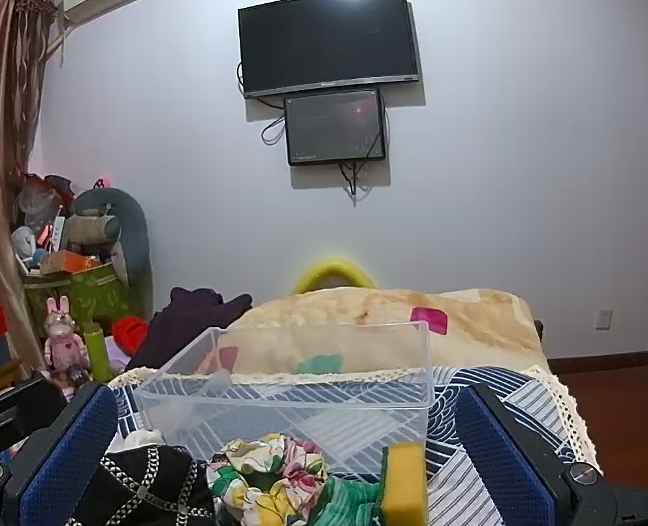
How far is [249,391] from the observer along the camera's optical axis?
44.9 cm

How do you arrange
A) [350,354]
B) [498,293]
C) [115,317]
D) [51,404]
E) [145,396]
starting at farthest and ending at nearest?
[115,317] > [498,293] > [350,354] > [145,396] > [51,404]

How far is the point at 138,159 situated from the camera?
1779 millimetres

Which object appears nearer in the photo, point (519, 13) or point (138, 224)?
point (519, 13)

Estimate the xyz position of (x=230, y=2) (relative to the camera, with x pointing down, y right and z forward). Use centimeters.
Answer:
(-120.5, -39.5, 154.8)

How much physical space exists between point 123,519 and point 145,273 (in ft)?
5.973

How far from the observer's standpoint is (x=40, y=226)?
5.499 ft

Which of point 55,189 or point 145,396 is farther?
point 55,189

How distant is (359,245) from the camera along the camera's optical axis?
1.687 meters

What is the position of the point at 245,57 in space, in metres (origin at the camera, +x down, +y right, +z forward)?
(-0.875, -0.312, 1.538)

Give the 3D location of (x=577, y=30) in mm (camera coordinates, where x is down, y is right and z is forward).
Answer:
(-1020, 1142, 1300)

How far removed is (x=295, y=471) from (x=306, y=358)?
0.218 meters

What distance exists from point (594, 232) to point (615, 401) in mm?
733

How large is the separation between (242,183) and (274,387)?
1390 millimetres

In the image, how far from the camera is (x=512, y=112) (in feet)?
4.751

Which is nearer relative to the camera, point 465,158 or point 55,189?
point 465,158

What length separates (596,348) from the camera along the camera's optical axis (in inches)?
61.66

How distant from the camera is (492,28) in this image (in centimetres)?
138.5

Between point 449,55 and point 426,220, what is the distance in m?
0.703

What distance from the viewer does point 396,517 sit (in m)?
0.219

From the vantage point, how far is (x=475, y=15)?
1.385 metres

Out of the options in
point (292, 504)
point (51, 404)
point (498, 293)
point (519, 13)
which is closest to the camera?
point (51, 404)

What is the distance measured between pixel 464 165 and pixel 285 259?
0.856 metres
